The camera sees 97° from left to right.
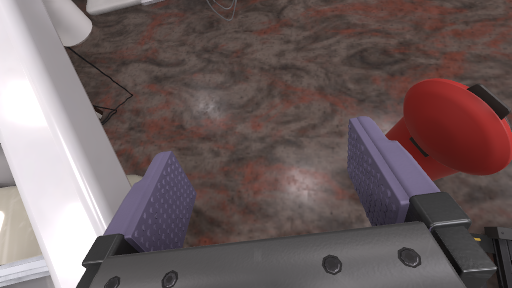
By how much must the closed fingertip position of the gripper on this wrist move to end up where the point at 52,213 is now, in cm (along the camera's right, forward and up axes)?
(-16.4, 4.8, -4.5)

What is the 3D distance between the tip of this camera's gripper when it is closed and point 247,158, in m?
0.950

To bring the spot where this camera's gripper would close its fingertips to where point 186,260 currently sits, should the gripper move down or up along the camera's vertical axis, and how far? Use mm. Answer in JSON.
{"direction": "down", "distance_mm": 24}

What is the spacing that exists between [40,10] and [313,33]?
1.257 meters

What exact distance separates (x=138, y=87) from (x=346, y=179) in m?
1.236

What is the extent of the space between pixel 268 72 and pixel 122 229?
4.024 feet

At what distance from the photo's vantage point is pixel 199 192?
105.5cm

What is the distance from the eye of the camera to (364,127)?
10.4 centimetres

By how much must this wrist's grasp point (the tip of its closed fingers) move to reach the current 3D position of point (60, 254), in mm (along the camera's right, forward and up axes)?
(-153, 42, -74)

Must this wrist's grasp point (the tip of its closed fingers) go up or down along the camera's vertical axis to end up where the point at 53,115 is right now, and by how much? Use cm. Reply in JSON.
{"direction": "up", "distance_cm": 3.4}

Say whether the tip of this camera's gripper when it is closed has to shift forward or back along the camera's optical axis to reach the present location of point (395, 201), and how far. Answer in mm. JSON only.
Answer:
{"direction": "back", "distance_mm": 56}

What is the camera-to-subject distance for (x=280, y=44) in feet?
4.226

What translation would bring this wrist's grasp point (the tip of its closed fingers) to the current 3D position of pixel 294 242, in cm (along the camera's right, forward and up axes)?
(0.7, -6.9, -1.7)

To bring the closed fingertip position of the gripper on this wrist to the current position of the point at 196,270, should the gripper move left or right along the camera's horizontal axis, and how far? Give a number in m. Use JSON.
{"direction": "left", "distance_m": 0.020}

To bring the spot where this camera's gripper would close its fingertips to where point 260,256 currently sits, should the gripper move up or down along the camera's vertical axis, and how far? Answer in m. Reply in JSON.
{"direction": "down", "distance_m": 0.021}

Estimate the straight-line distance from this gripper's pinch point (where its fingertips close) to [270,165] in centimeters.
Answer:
92.5

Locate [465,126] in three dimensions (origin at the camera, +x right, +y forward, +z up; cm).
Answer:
(41.6, 45.0, 3.5)

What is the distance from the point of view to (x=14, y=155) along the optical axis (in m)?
0.189

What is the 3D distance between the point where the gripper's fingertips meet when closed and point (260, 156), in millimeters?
943

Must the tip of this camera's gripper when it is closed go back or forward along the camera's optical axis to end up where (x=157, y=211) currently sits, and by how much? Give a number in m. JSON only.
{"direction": "back", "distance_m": 0.027}
